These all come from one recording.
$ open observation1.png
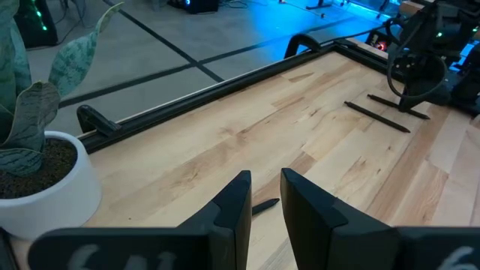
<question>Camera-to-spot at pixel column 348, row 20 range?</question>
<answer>416.6 cm</answer>
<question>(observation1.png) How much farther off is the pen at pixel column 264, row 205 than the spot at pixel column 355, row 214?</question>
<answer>26.4 cm</answer>
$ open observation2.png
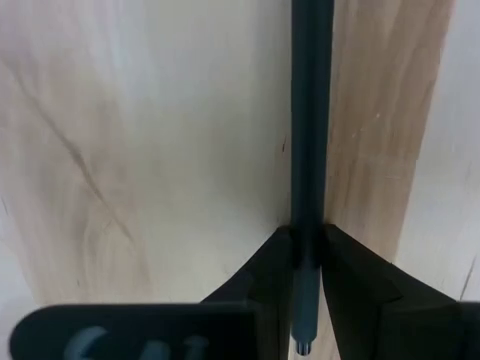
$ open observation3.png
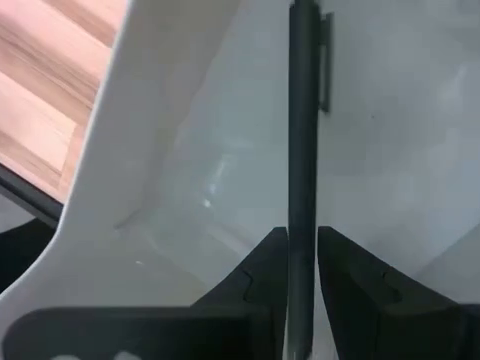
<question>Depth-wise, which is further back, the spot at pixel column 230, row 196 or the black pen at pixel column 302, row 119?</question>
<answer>the spot at pixel column 230, row 196</answer>
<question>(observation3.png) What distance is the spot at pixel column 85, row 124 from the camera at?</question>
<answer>16.3 cm</answer>
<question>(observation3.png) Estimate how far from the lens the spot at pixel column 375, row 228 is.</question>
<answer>13.5 cm</answer>
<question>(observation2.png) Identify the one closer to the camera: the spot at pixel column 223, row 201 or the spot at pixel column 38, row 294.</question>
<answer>the spot at pixel column 223, row 201</answer>
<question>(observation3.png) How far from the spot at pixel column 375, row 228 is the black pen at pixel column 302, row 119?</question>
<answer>7.2 cm</answer>
